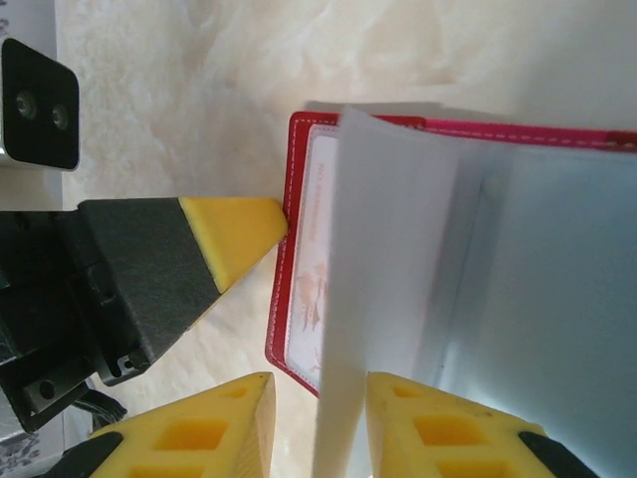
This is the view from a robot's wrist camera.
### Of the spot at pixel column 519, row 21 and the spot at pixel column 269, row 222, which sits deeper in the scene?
the spot at pixel column 269, row 222

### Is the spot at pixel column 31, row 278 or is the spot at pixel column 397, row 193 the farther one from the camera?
the spot at pixel column 31, row 278

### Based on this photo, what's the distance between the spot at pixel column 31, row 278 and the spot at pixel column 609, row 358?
about 15.9 centimetres

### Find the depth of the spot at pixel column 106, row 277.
about 13.2 centimetres

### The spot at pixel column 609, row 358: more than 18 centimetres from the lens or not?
no

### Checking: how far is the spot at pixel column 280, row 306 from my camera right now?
about 16.8 centimetres

